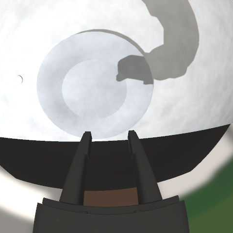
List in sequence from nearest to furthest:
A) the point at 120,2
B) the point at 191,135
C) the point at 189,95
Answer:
the point at 120,2 < the point at 189,95 < the point at 191,135

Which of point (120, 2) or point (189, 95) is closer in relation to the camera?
point (120, 2)

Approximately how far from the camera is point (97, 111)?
236mm

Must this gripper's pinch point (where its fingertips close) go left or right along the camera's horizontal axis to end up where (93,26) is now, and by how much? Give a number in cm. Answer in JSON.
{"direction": "left", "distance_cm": 2.8}

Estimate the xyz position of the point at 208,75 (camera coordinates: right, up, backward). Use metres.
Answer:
(0.264, 0.116, -0.213)

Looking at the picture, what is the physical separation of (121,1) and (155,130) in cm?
32.8

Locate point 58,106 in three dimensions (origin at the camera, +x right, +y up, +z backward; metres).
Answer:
(-0.123, 0.022, -0.207)

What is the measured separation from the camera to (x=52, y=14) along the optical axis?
4.00 inches

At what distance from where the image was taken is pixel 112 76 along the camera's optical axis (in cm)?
19.3

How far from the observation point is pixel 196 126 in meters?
0.34

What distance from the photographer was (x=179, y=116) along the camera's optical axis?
0.943 feet

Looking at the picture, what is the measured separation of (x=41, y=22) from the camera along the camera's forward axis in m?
0.10

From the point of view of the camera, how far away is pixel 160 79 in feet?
0.70

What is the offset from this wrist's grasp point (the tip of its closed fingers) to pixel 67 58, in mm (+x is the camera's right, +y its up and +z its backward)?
(-74, 121, -36)

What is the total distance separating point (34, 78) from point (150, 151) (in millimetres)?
2265

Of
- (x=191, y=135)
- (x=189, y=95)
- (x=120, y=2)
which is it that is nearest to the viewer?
(x=120, y=2)

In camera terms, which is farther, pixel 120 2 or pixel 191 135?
pixel 191 135

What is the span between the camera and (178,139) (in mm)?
2024

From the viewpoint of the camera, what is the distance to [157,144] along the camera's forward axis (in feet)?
6.55

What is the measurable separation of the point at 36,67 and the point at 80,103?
124 mm

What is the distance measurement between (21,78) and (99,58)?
0.579 feet

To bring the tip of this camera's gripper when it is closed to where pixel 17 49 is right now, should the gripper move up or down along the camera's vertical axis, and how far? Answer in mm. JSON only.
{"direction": "up", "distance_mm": 158}

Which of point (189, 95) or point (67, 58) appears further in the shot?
point (189, 95)

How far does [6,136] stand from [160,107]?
0.53 metres

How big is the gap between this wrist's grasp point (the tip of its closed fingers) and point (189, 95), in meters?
0.26

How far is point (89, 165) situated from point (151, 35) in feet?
8.06

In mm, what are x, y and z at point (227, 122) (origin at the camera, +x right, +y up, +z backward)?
(651, -37, -393)
